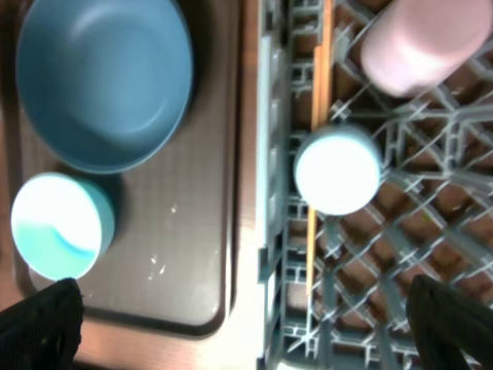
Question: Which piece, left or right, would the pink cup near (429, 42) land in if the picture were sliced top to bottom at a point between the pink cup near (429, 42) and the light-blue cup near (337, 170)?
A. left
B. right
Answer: B

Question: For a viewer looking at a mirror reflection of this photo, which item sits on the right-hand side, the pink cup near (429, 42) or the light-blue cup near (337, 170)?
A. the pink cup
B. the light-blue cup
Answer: B

